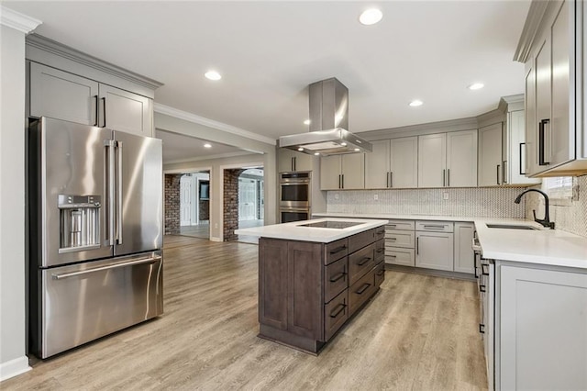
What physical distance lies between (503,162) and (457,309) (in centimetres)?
217

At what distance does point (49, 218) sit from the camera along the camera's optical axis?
2049 millimetres

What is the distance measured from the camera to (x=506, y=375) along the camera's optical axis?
57.6 inches

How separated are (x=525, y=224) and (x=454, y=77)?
6.12 ft

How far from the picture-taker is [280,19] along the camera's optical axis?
194 cm

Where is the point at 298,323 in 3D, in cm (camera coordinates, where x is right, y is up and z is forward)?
(4, -101, 225)

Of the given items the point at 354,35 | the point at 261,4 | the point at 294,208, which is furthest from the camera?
the point at 294,208

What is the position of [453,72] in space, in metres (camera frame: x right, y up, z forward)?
(1.55, 1.19, 2.74)

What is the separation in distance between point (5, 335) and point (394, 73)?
370cm

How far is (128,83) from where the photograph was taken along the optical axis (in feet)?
8.99

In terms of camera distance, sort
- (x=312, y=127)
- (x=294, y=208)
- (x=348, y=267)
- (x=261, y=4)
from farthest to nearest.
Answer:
(x=294, y=208) > (x=312, y=127) > (x=348, y=267) > (x=261, y=4)

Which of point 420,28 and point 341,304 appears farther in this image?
point 341,304

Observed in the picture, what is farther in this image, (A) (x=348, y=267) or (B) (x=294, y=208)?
(B) (x=294, y=208)

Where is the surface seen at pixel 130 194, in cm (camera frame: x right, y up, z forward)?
(-145, 1, 253)

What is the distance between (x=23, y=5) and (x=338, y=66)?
2.30m

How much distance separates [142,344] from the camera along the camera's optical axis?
2318mm

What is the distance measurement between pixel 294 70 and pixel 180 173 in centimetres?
767

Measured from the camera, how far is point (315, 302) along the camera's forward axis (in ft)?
7.13

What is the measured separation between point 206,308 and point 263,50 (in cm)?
263

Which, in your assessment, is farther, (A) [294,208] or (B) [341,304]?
(A) [294,208]

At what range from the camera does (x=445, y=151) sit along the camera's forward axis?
178 inches

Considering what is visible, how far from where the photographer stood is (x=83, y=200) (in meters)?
2.24

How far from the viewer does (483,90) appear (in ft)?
10.5
